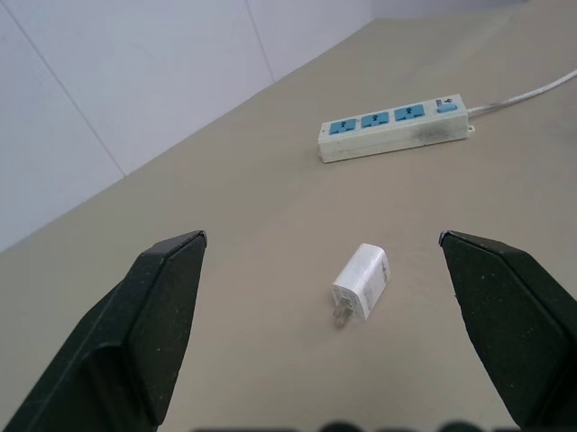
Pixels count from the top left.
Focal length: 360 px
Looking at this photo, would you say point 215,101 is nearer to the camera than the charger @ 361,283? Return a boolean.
false
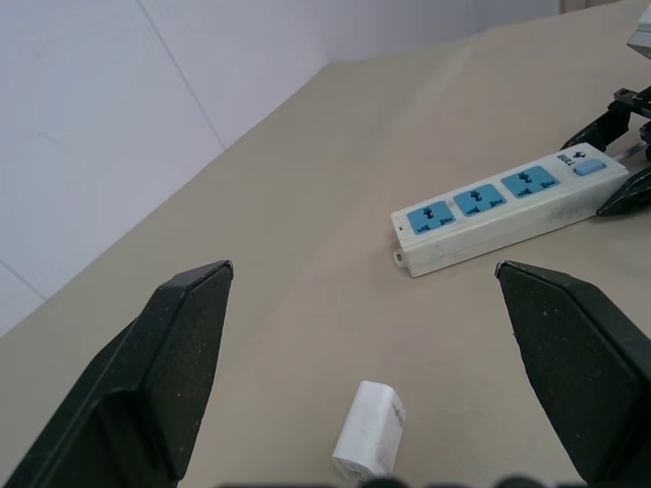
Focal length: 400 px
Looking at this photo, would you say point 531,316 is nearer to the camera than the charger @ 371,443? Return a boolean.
true
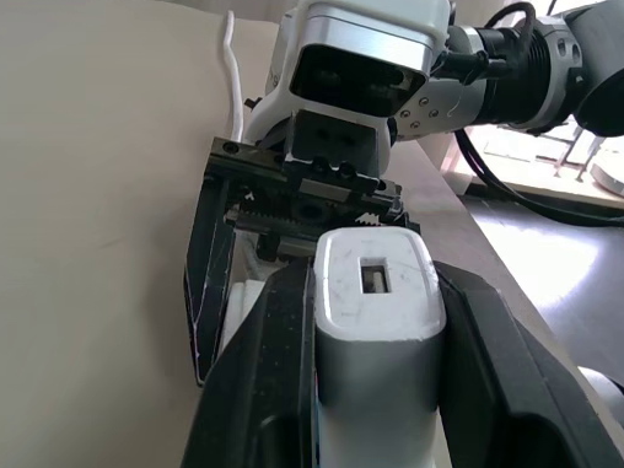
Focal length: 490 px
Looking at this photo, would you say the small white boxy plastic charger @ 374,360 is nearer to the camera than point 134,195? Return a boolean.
true
